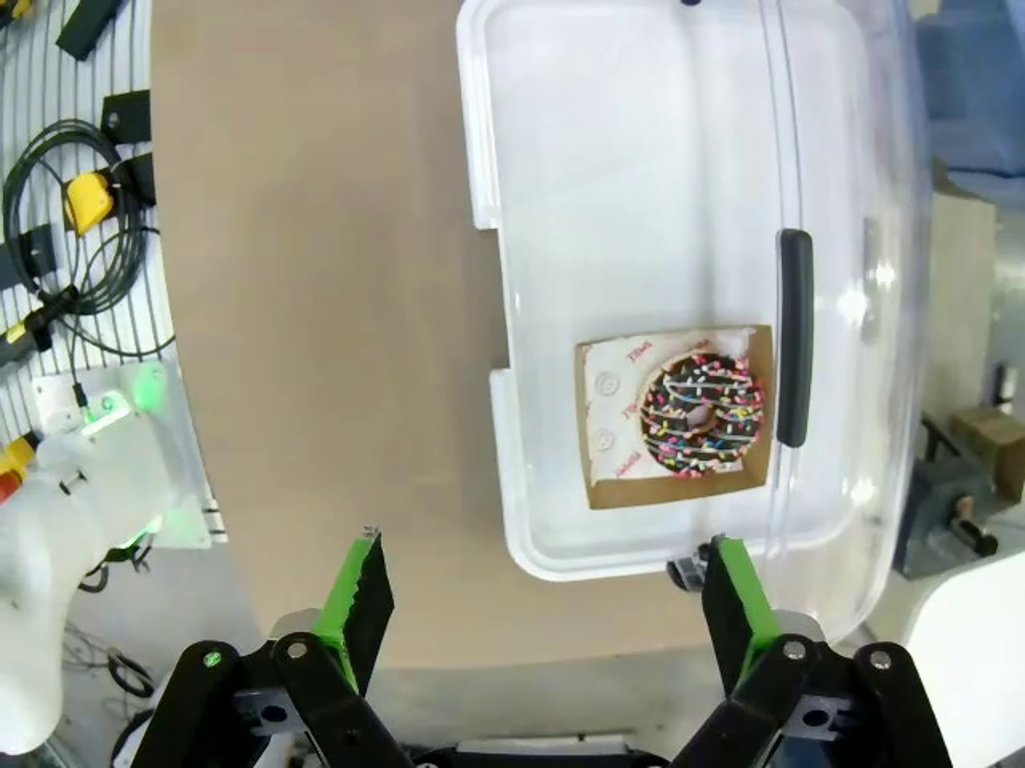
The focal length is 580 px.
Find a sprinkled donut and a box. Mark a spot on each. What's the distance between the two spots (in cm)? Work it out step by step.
Sprinkled donut: at (699, 408), depth ≈ 40.5 cm
Box: at (617, 368), depth ≈ 41.1 cm
Difference in the image plane ≈ 6.6 cm
Depth difference = 41.1 - 40.5 = 0.6 cm
Total distance = √(difference in the image plane² + depth difference²) = √(6.6² + 0.6²) = 6.6 cm
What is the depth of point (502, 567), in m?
0.486
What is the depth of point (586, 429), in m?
0.430
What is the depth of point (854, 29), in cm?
32.6
